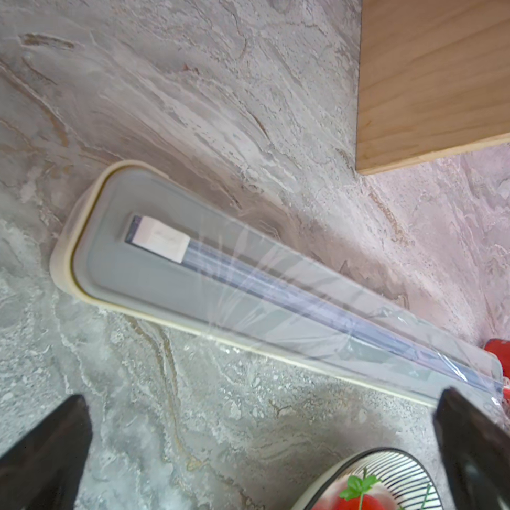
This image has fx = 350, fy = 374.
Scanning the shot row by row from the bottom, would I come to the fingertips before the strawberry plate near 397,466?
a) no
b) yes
a
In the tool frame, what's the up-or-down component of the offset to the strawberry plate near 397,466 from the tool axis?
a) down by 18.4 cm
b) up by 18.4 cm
a
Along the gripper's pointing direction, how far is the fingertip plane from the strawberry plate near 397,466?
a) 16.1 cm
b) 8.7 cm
b
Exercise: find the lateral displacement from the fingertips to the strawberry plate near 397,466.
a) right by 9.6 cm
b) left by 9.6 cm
a
